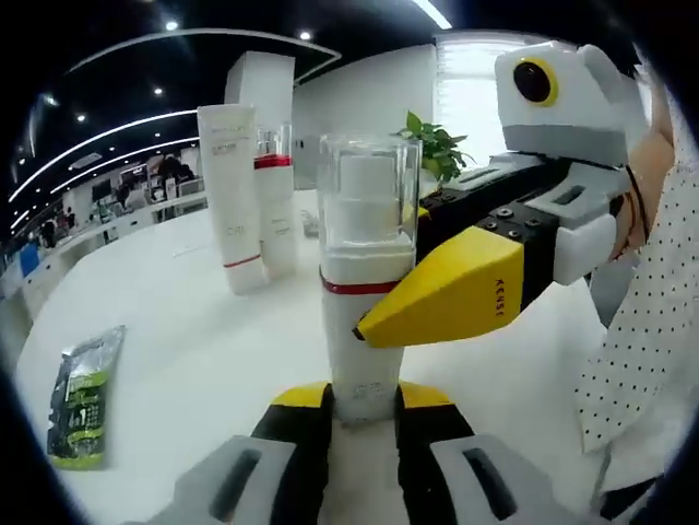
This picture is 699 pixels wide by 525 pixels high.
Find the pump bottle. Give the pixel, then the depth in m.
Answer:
(366, 273), 0.063 m

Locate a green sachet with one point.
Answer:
(80, 399)

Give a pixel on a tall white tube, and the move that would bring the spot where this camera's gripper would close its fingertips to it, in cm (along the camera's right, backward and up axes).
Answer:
(232, 197), offset (-11.1, -5.0, 12.2)

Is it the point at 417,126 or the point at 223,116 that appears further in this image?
the point at 417,126

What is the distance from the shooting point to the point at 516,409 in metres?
0.098

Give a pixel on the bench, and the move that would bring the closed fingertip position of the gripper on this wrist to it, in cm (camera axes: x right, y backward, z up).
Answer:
(164, 328), offset (-17.6, -2.6, 0.4)

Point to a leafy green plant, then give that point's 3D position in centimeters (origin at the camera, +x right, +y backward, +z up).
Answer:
(433,148), at (28.3, -76.2, 50.0)

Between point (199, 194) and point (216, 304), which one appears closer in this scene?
point (216, 304)

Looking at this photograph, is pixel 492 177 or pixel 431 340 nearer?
pixel 431 340

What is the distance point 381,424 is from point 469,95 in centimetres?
259.2

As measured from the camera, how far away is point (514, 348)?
5.74 inches

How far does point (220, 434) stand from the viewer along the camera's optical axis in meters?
0.084

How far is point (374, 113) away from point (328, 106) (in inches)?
32.02

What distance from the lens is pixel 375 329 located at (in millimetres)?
61

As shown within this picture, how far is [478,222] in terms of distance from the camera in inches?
2.47

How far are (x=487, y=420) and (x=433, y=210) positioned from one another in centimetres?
11.5

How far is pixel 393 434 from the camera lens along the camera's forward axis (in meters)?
0.095

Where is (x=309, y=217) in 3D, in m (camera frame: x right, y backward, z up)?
(-0.083, -0.366, 0.099)

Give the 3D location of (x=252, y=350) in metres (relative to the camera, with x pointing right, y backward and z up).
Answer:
(-0.076, -0.145, -0.051)

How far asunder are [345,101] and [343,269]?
3.224 m

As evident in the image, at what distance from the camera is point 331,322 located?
7.0 cm

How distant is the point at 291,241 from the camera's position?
240mm

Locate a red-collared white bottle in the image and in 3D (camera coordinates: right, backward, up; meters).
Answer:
(276, 202), at (-0.083, -0.212, 0.074)
